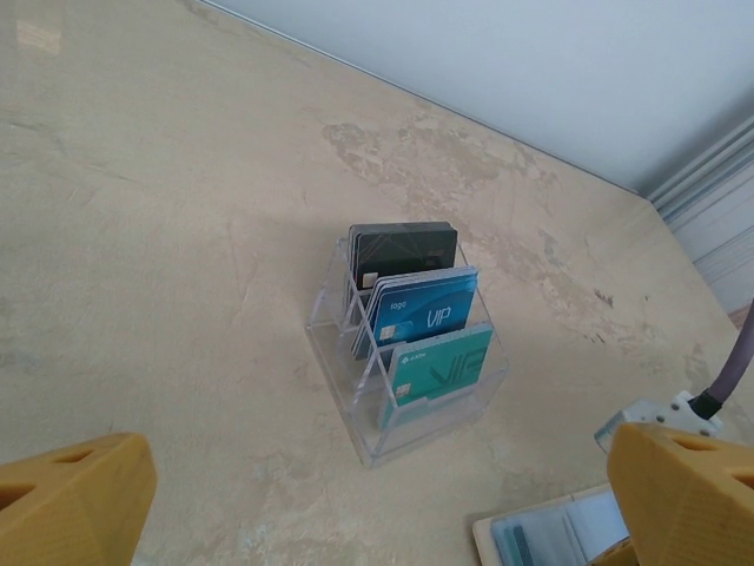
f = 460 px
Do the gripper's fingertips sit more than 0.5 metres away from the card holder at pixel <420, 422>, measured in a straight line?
No.
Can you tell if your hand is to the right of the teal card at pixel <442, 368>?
No.
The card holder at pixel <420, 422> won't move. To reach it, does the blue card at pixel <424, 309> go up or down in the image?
Down.
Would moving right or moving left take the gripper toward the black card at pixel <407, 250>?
Right.
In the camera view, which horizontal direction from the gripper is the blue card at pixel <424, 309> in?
Right.
